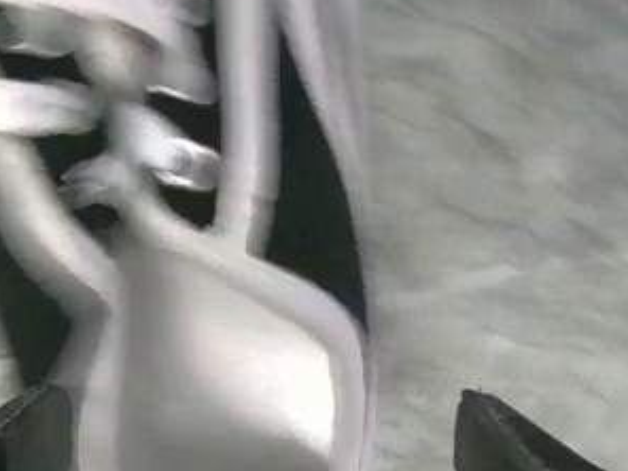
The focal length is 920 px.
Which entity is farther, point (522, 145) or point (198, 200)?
point (522, 145)

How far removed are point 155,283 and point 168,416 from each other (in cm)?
2.5

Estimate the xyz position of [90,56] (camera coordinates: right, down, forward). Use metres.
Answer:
(-0.037, -0.030, 0.155)

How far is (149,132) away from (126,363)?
4.0cm

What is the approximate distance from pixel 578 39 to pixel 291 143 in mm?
102

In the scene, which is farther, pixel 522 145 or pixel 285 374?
pixel 522 145

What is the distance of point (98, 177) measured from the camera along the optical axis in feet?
0.509

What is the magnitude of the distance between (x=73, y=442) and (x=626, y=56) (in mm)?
167

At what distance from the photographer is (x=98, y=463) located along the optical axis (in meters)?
0.161

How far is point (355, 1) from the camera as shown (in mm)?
219

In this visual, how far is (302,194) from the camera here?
0.543 ft

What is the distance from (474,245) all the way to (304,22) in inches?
3.74

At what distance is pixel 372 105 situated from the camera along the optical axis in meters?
0.228

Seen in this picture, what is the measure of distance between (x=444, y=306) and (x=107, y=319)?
0.117 m

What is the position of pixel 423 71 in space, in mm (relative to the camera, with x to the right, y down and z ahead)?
(26, -40, 228)

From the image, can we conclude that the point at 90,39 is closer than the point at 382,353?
Yes

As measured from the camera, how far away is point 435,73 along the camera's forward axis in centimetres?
22.9

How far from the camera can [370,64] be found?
0.225 metres

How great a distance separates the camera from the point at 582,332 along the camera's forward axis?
0.860ft

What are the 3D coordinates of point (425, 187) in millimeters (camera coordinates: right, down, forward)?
(28, -12, 238)

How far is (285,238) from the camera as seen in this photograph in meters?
0.162
